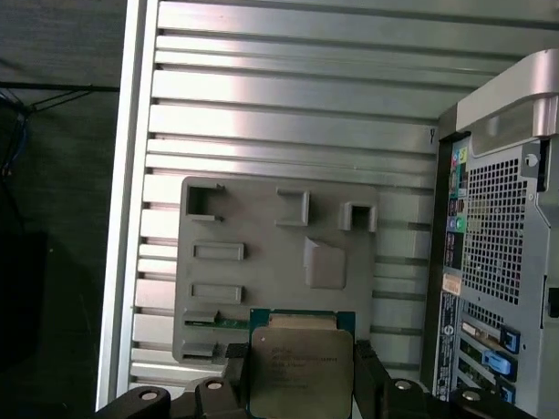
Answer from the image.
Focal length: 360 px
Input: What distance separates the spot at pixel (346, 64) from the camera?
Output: 16.2 in
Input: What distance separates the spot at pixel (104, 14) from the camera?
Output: 51.1 in
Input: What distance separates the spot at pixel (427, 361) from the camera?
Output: 15.3 in
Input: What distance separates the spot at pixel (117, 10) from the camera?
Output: 51.1 in
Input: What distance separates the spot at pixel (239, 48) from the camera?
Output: 16.3 in
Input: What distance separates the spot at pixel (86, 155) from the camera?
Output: 50.2 in
